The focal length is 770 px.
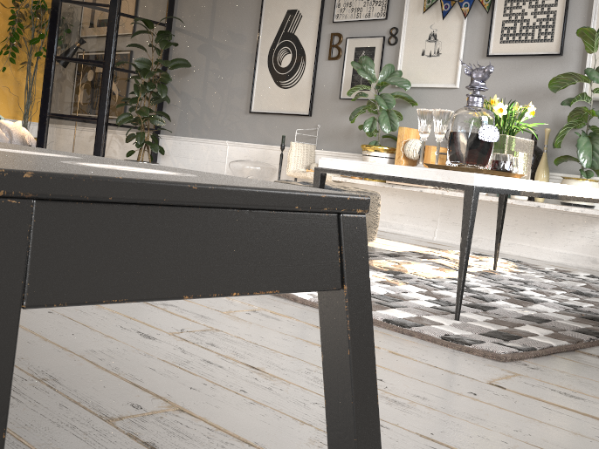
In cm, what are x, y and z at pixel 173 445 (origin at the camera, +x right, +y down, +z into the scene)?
(-20, 36, 128)

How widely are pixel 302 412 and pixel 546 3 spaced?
177 inches

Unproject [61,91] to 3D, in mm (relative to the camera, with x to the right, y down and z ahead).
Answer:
(-2308, -1295, 7421)

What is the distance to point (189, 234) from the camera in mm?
611

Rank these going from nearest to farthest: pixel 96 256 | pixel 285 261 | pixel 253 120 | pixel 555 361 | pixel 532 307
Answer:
pixel 96 256
pixel 285 261
pixel 555 361
pixel 532 307
pixel 253 120

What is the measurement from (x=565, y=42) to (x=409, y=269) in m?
2.43

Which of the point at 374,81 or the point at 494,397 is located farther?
the point at 374,81

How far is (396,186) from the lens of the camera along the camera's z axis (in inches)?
227

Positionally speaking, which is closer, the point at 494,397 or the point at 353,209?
the point at 353,209

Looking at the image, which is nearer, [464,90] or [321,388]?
[321,388]

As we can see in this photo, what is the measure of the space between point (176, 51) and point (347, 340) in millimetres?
7884

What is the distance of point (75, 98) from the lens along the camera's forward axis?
292 inches

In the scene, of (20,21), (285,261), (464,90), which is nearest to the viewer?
(285,261)

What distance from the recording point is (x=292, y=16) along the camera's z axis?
6.99m

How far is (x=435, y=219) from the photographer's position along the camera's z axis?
5.89 metres

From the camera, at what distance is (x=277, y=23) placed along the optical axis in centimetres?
712

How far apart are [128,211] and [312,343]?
5.17 ft

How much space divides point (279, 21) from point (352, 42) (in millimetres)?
956

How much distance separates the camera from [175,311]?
2299mm

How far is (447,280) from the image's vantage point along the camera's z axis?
11.6ft

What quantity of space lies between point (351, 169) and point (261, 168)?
3.90 metres

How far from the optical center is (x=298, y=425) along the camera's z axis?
4.74 feet

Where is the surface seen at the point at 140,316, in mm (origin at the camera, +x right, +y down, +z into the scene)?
(-444, 256, 2174)
